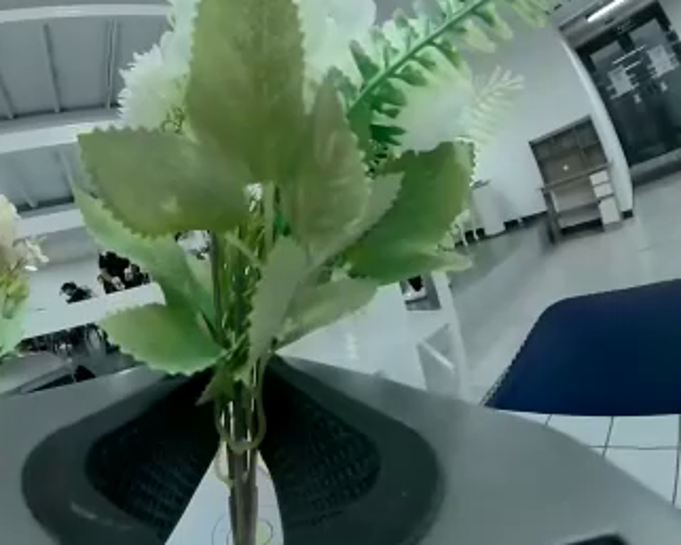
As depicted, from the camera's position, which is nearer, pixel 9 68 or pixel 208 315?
pixel 208 315

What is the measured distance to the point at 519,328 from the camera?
2.574m

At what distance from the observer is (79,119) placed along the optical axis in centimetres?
94.6

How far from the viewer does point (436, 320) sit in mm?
1369

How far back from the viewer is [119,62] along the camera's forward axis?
0.797 metres

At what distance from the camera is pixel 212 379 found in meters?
0.088

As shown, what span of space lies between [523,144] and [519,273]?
171.5 cm

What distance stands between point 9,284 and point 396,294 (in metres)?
1.791

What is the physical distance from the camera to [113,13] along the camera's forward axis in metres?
0.564

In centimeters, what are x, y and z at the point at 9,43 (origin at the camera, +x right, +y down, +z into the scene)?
(-95.9, -66.1, 44.6)

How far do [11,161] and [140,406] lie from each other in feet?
2.915

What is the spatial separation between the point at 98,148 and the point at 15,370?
3.707ft

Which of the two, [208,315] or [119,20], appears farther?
[119,20]

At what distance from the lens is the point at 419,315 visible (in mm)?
1483

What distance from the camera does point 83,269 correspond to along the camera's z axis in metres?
2.243

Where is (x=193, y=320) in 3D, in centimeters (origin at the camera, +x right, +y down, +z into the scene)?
(-4.1, 1.5, 8.7)

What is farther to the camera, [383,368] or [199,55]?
[383,368]
